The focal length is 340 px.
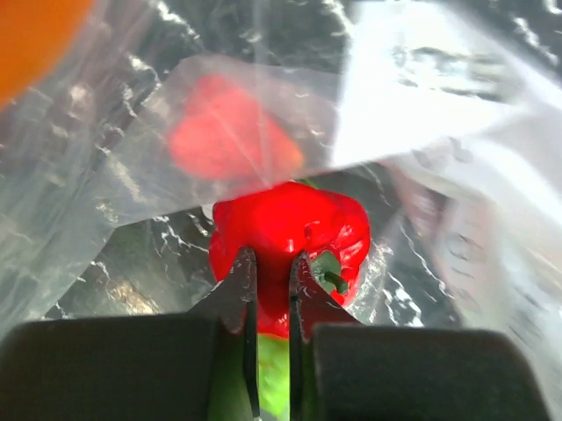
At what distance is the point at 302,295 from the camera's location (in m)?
0.095

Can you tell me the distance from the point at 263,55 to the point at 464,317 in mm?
254

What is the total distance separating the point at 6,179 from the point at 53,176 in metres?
0.026

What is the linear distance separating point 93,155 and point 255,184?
10.6cm

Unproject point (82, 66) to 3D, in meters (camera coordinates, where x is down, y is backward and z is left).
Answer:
(-0.094, -0.215, 0.127)

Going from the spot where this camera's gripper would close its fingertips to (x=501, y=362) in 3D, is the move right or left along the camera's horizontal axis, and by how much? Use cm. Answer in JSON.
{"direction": "right", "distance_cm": 2.3}

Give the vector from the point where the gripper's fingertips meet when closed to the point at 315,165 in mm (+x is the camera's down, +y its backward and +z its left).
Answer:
(-54, -96, -26)

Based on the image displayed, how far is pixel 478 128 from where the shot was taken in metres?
0.266

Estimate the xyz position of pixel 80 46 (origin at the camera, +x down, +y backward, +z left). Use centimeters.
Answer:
(-10.6, -21.4, 12.8)

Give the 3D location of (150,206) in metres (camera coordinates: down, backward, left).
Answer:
(-0.005, -0.228, 0.088)

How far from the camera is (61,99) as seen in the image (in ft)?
0.702

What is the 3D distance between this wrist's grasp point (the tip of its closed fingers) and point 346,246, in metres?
0.031

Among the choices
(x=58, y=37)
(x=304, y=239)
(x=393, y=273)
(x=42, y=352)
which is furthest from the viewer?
(x=393, y=273)

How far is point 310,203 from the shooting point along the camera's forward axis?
0.141 metres

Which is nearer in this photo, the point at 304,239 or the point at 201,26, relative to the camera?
the point at 304,239

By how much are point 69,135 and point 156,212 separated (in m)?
0.072

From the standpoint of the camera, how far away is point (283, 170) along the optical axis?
0.783ft

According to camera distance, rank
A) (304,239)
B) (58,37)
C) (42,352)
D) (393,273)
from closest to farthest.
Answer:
(42,352) < (304,239) < (58,37) < (393,273)

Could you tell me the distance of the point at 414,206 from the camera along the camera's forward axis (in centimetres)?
26.5

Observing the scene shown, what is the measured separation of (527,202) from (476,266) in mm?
66

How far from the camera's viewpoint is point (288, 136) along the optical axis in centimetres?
24.0

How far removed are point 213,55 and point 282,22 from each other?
5.4 centimetres

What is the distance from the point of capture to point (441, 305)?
0.275 meters

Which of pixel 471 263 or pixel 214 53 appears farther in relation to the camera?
pixel 471 263

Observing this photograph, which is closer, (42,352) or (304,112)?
(42,352)

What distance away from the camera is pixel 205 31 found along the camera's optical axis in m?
0.229

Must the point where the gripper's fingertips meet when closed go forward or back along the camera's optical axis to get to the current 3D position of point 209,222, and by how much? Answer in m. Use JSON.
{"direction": "forward", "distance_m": 0.086}
